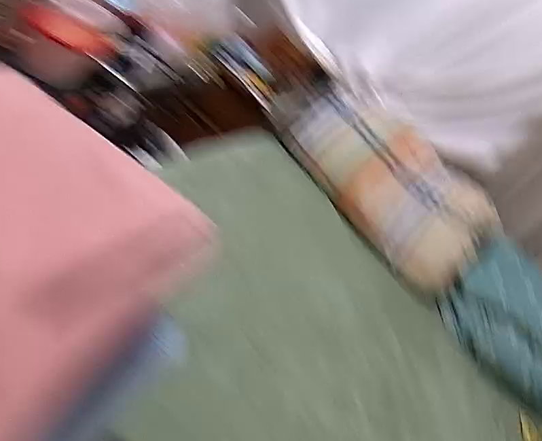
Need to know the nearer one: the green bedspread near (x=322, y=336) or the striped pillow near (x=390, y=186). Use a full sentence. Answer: Of the green bedspread near (x=322, y=336) and the striped pillow near (x=390, y=186), nearest the camera position is the green bedspread.
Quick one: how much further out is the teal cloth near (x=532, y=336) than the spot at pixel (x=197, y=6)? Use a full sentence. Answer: With the spot at pixel (x=197, y=6) set to zero depth, the teal cloth near (x=532, y=336) sits at 0.30 m.
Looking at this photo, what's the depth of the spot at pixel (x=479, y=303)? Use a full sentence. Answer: The spot at pixel (x=479, y=303) sits 1.53 m from the camera.
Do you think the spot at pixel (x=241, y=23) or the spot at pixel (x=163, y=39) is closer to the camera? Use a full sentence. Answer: From the camera's viewpoint, the closer of the spot at pixel (x=241, y=23) and the spot at pixel (x=163, y=39) is the spot at pixel (x=163, y=39).
